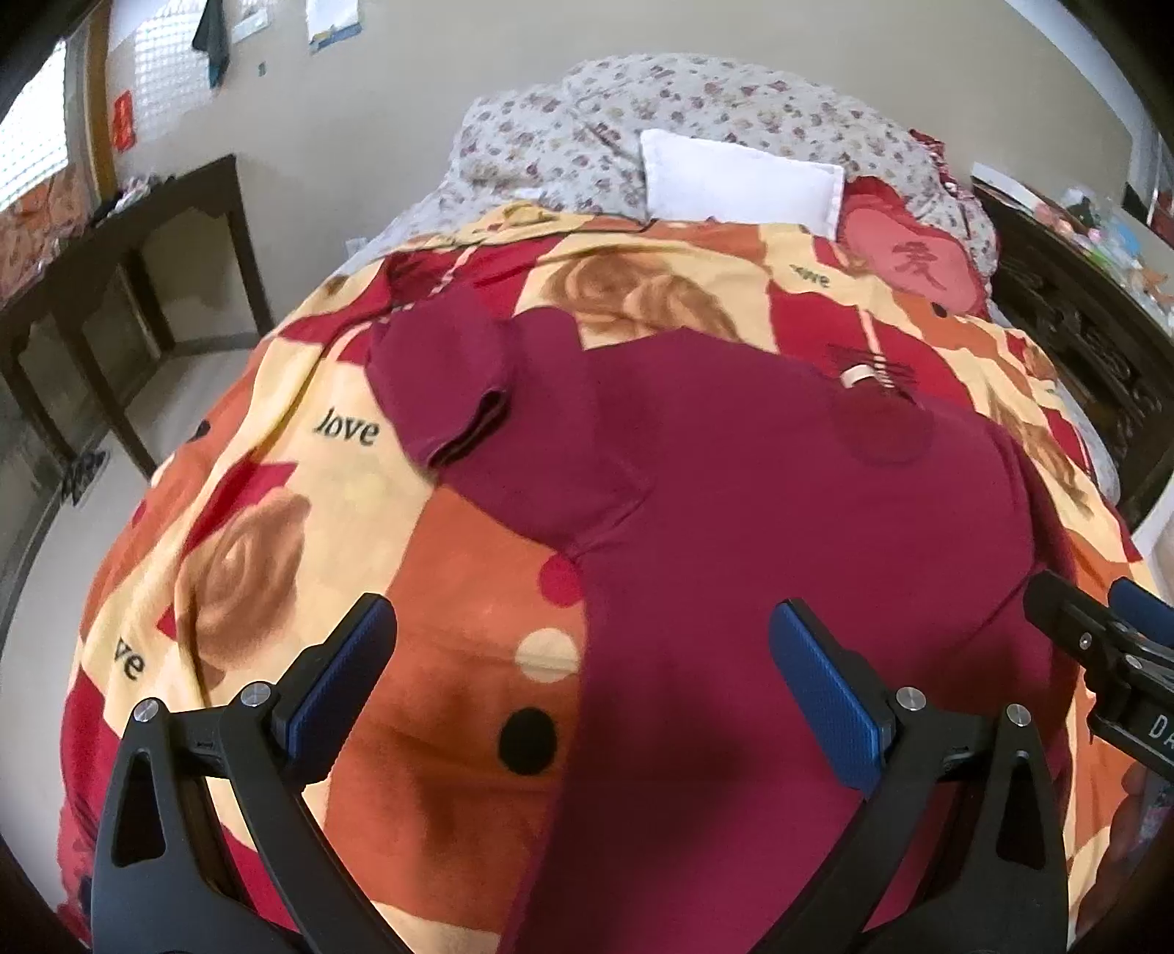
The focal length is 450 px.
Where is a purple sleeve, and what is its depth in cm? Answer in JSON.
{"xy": [491, 402], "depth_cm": 23.5}
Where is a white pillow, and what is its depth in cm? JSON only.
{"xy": [698, 180], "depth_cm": 66.0}
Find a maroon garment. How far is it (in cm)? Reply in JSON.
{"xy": [711, 481], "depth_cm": 25.0}
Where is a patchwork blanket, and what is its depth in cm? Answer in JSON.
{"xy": [295, 505], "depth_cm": 23.0}
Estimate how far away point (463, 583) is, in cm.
22.6
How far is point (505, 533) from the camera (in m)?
0.247
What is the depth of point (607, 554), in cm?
23.2
